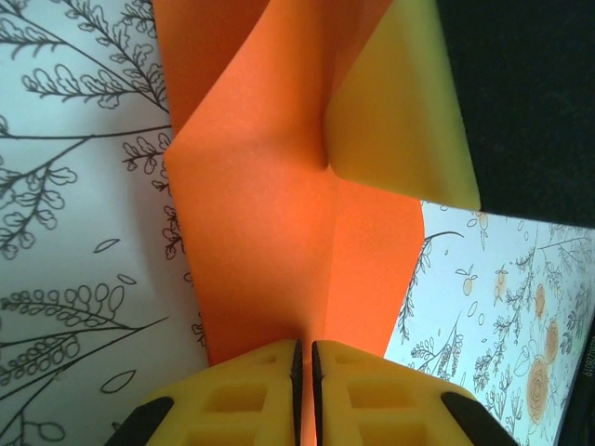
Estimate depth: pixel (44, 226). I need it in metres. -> 0.065 metres.
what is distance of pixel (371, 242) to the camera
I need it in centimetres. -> 11.5 centimetres.
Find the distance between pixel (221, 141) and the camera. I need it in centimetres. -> 7.9 centimetres.
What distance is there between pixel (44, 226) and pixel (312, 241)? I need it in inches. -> 2.3 inches.
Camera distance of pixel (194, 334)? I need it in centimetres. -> 8.2 centimetres.
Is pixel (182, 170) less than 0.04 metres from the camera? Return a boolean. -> False
